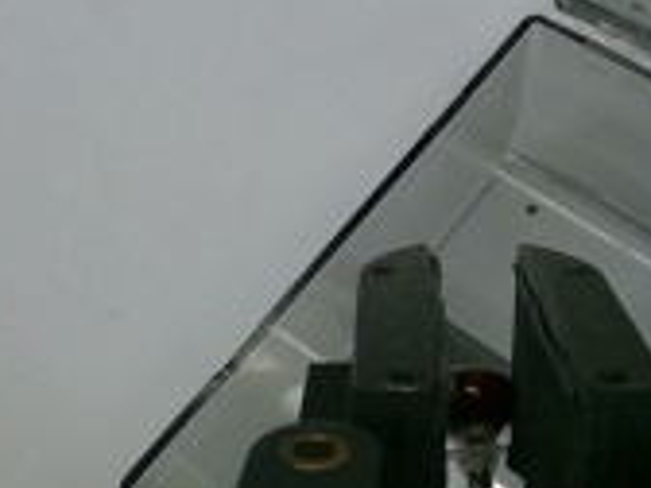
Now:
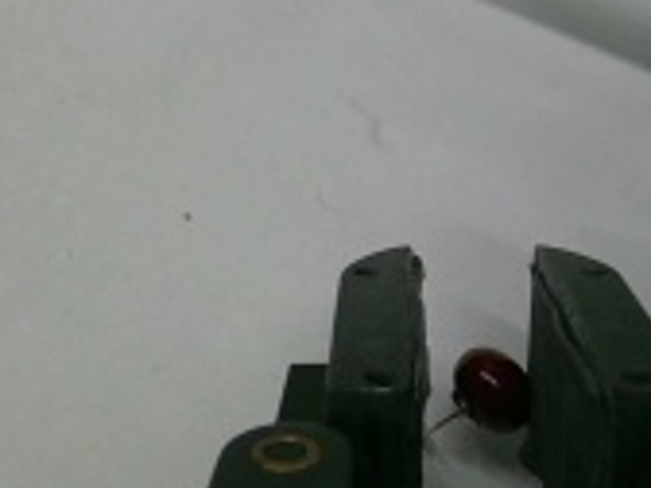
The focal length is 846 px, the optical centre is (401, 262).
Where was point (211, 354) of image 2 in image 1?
out of view
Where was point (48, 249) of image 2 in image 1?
out of view
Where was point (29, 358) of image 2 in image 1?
out of view
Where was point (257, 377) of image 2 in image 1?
out of view
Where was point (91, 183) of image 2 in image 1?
out of view
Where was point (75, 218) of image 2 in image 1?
out of view
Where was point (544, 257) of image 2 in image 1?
on the gripper
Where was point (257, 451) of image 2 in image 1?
on the gripper
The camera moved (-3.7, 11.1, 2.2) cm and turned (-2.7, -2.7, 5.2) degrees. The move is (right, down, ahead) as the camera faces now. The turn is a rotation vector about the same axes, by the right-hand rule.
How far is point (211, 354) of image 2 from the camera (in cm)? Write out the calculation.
Same point in image 1: out of view, so can't triangulate
Depth ≈ 12.7 cm
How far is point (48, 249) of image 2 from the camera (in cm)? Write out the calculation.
Same point in image 1: out of view, so can't triangulate
Depth ≈ 13.8 cm
